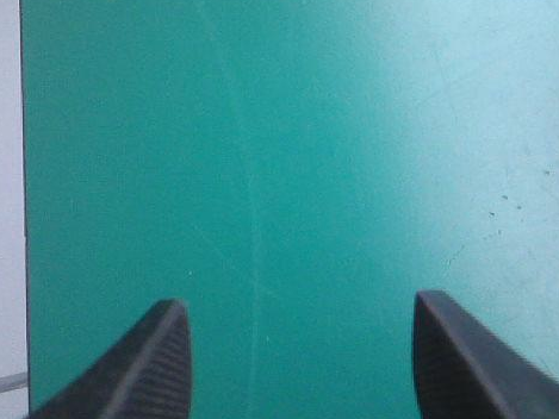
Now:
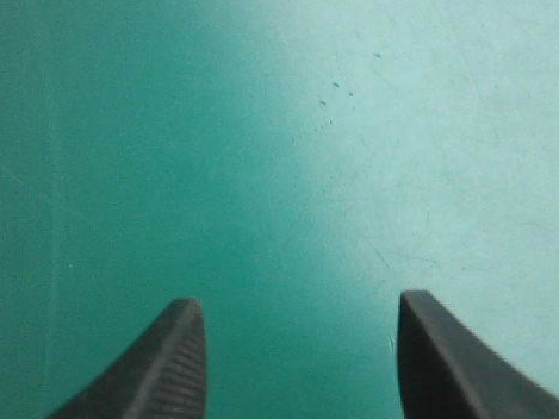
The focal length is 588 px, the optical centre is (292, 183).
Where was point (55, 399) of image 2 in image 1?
out of view
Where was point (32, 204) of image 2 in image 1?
[238, 282]
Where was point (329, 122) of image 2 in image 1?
[497, 232]
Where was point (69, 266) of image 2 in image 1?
[266, 338]
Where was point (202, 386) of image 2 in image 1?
on the gripper
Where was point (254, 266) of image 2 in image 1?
hidden
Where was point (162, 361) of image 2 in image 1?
on the gripper
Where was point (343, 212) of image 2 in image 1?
[508, 318]
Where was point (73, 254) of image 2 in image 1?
[269, 328]
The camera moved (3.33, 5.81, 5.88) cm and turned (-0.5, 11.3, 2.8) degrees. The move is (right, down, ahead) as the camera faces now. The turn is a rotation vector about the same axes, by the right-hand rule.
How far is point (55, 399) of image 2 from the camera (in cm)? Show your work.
In image 1: out of view, so can't triangulate
Depth by eye ~ 31.2 cm
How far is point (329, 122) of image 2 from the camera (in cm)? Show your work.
In image 1: (497, 232)
Lens distortion: small
With the camera's turn undone = (497, 232) rotated by (0.5, -11.3, -2.8) degrees = (376, 218)
Disparity in y = 218 - 122 = 96 px
Pixels from centre = 218 - 183 = 35 px
Depth = (focal length * move down - pixels from centre * move ahead) / disparity = (588 * 5.81 - 35 * 5.88) / 96 = (3416.28 - 205.8) / 96 = 3210.48 / 96 = 33.4 cm
